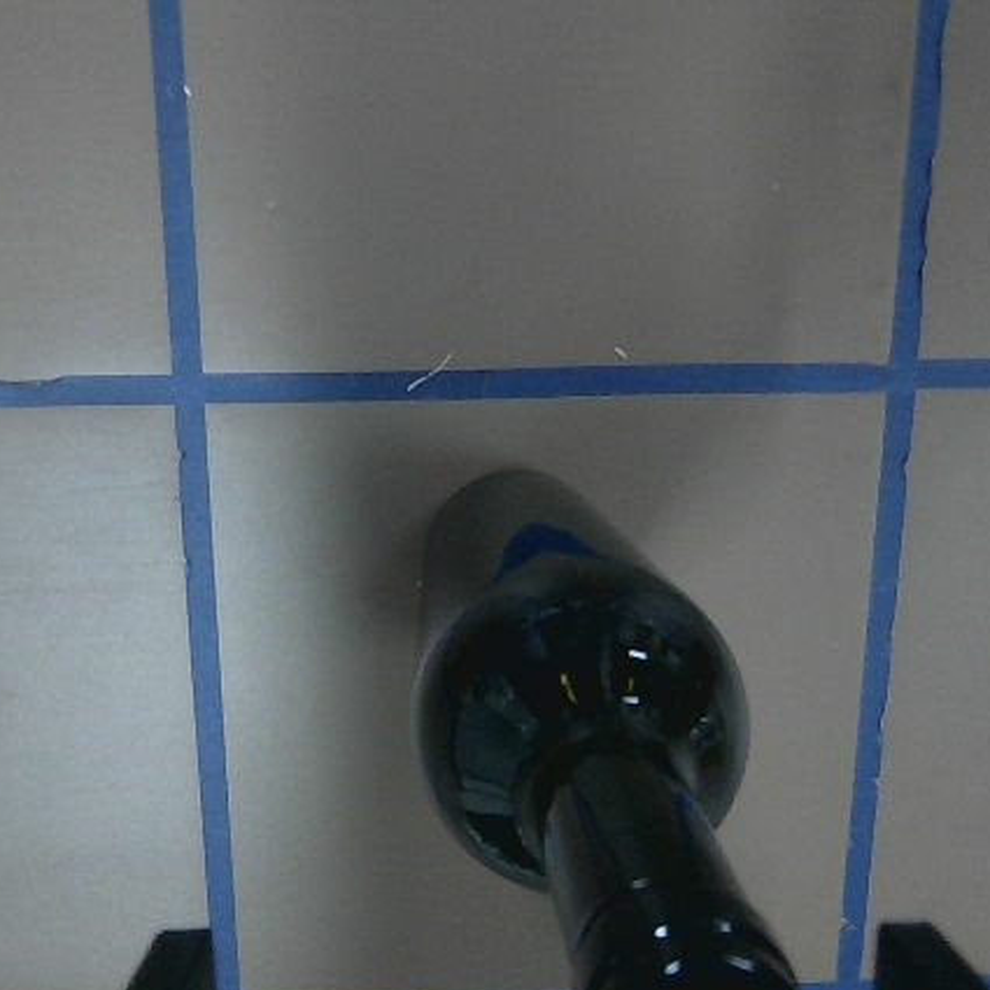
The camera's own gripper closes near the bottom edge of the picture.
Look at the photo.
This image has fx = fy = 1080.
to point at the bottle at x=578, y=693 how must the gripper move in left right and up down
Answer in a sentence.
The horizontal and vertical correction to target the bottle is 1.1 cm to the right and 2.8 cm up.

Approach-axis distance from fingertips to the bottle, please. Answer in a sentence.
The forward offset of the bottle from the gripper's fingertips along the tool axis is 4.7 cm.

